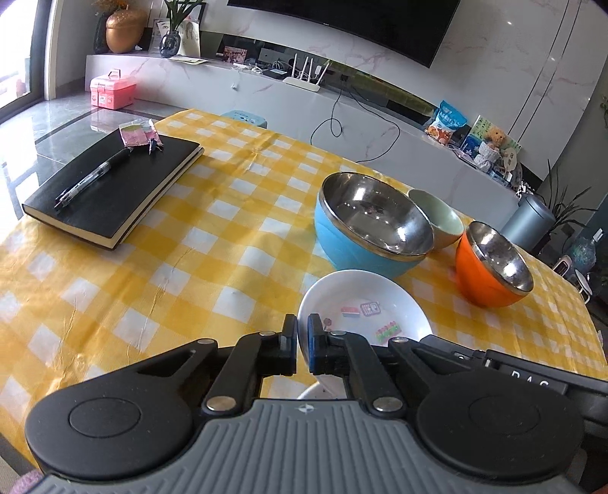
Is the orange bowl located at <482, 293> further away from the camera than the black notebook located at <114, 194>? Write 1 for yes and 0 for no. 1
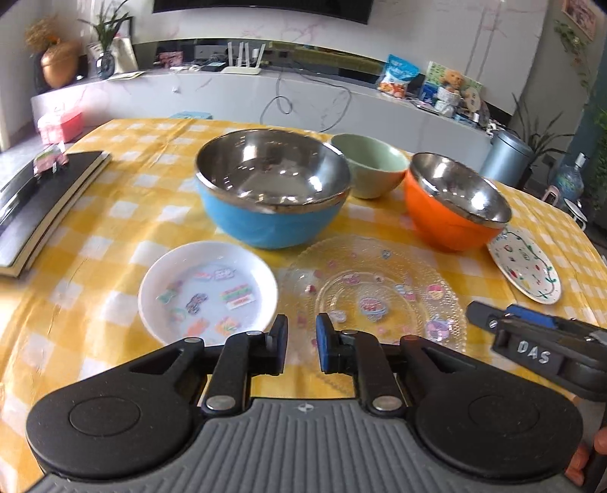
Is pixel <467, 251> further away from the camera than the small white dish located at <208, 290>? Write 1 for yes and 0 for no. 1
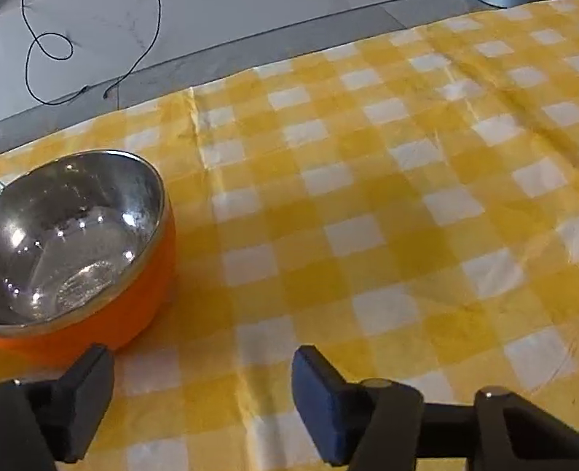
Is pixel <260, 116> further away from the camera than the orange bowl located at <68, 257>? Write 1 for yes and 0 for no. 1
